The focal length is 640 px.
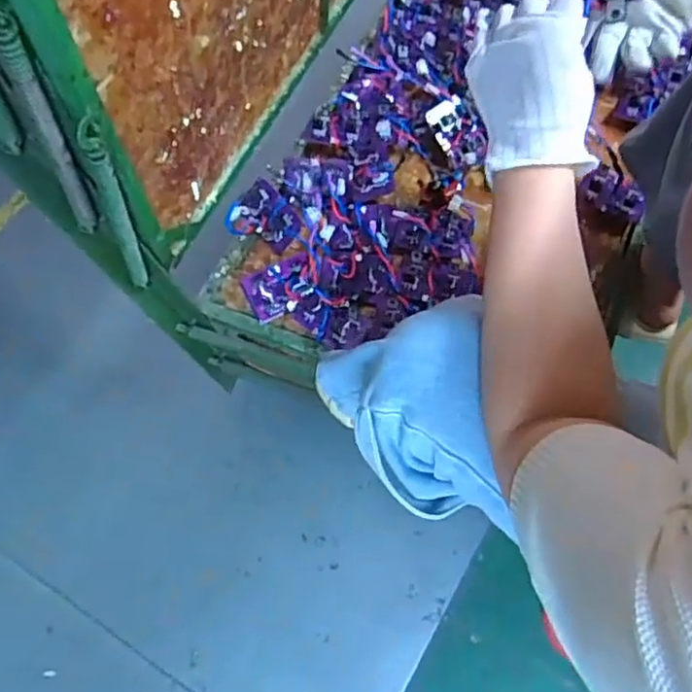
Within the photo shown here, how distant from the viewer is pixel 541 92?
1.348 feet

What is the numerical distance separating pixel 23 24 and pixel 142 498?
839mm

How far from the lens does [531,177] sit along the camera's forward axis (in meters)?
0.42

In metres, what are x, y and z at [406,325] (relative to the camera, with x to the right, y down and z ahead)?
(0.047, -0.016, 0.466)

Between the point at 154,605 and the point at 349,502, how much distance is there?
340 millimetres

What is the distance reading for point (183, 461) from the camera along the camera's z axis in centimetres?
115.5

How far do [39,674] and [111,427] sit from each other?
1.305 feet

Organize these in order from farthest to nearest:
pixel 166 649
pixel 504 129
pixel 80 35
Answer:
pixel 166 649 → pixel 80 35 → pixel 504 129

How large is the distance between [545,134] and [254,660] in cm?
90.1

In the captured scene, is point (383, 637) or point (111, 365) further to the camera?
point (111, 365)

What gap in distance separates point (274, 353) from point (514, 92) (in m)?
0.52

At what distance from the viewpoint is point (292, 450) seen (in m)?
1.13

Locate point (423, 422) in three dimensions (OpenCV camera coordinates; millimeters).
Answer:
(55, 52, 436)

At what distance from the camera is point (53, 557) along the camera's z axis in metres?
1.10

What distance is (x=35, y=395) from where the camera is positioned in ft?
4.15

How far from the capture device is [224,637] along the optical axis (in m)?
1.02

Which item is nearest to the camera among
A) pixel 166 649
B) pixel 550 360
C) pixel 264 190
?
pixel 550 360

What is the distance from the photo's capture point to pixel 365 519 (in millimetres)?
1076

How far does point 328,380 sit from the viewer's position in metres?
0.66

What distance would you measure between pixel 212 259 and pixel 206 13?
55.3 cm

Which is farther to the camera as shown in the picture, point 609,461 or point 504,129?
point 504,129

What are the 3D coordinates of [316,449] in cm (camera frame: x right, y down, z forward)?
(-4.6, 18.0, 112.5)

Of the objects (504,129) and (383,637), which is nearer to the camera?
(504,129)
